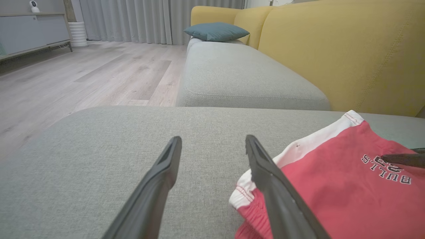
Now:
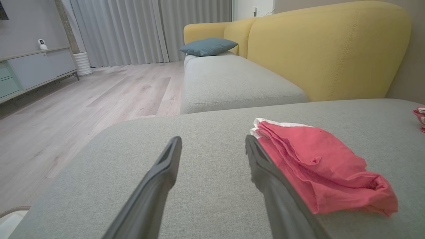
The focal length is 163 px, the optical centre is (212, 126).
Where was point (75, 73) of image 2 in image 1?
[68, 43]
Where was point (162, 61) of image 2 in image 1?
[164, 42]
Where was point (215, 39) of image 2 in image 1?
[225, 25]
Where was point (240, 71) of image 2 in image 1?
[252, 62]
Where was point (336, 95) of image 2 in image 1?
[366, 106]
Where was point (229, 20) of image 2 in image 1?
[242, 7]
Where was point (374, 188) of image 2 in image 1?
out of view
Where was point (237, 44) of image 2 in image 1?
[248, 33]
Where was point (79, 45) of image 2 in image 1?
[76, 13]
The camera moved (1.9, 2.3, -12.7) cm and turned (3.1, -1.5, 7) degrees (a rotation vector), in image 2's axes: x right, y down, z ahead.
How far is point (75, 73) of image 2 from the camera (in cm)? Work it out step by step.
Match in image 1: (68, 43)
Lens distortion: too large to triangulate
Depth by eye: about 244.7 cm
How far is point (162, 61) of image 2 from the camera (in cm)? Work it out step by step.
Match in image 1: (164, 42)
Lens distortion: small
With the camera's turn undone = (164, 42) rotated by (-3.1, 1.5, -7) degrees = (161, 59)
Shift in y = 59 - 61 = -2 px, too small to triangulate
Depth by eye: about 349.8 cm
